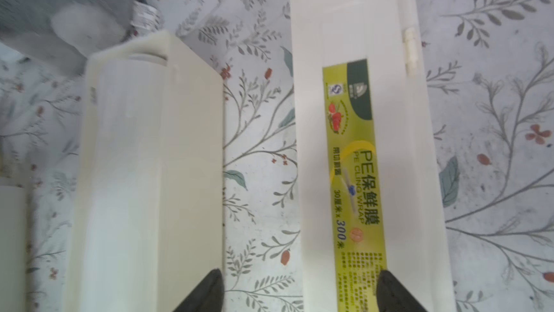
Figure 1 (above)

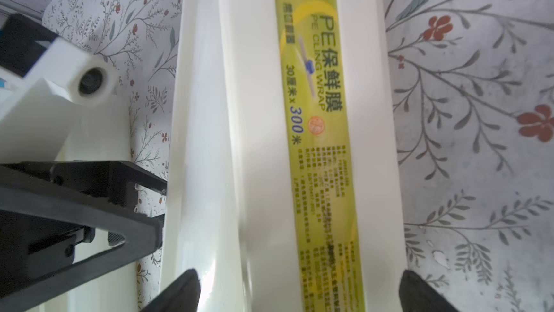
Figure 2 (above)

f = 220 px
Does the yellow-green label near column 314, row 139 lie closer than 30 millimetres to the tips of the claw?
No.
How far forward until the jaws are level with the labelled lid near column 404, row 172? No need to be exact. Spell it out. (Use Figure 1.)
Fifty millimetres.
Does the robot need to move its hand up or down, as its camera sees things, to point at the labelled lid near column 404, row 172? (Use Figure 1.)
Up.
